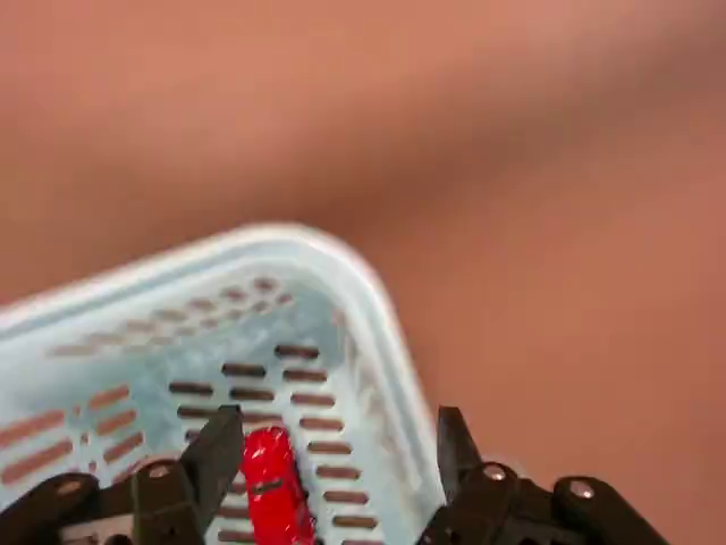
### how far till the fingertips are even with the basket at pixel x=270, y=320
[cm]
Around 21.7 cm to go.

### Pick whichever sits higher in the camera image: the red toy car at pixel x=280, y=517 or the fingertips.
The fingertips are higher in the camera image.

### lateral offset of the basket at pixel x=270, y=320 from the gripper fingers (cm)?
Should be 7.6 cm left.

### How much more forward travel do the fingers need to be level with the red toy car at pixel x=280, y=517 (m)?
0.162 m ahead.

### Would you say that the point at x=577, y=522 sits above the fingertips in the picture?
No.

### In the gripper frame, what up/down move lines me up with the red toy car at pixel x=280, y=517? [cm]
It's 15.5 cm down.

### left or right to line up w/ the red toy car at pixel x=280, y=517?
That's left.

